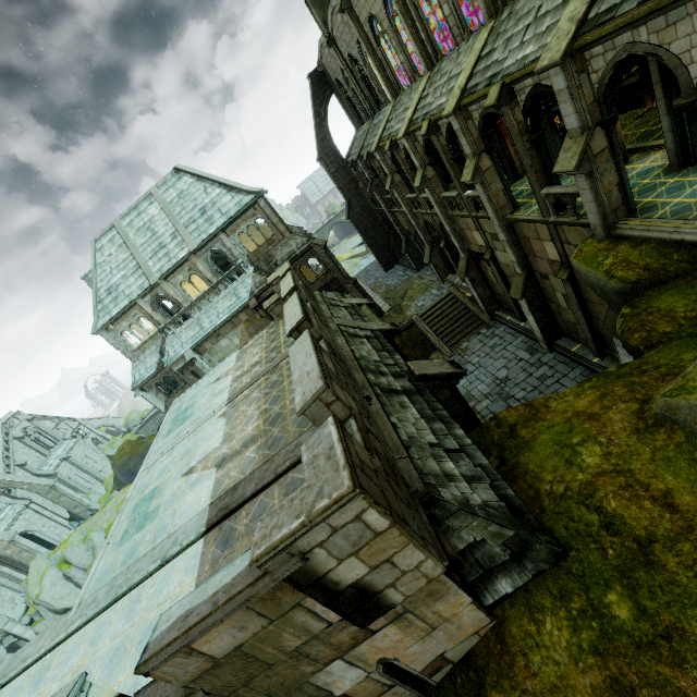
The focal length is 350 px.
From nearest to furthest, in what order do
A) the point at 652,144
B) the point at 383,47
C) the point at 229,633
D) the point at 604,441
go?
the point at 229,633 → the point at 604,441 → the point at 652,144 → the point at 383,47

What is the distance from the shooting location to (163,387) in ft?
115

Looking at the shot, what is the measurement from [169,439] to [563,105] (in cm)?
1763

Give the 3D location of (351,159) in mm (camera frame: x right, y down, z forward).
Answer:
(263, -18265, 33688)

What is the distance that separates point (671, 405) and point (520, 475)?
8.19 ft

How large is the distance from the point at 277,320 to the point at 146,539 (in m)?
10.2

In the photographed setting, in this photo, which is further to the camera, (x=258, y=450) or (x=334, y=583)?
(x=258, y=450)

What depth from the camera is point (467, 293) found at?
88.5 ft

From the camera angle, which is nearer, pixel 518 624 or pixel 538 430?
pixel 518 624

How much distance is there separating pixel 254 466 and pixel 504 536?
575cm

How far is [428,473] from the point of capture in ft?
19.6

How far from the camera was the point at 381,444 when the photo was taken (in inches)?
241

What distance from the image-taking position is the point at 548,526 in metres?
5.35

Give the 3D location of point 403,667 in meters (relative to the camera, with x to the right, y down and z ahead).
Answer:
(0.78, 4.51, 4.93)

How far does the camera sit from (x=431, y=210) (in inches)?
973

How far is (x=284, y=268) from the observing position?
15875 millimetres

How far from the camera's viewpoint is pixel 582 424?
19.9 ft

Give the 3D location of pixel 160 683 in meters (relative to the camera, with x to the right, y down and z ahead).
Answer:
(-2.58, 4.60, 4.79)

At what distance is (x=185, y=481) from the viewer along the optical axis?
405 inches

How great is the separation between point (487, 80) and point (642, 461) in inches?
552

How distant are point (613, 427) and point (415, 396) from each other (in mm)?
4040

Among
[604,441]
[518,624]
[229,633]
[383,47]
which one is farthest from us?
[383,47]

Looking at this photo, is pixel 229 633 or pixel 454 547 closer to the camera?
pixel 229 633
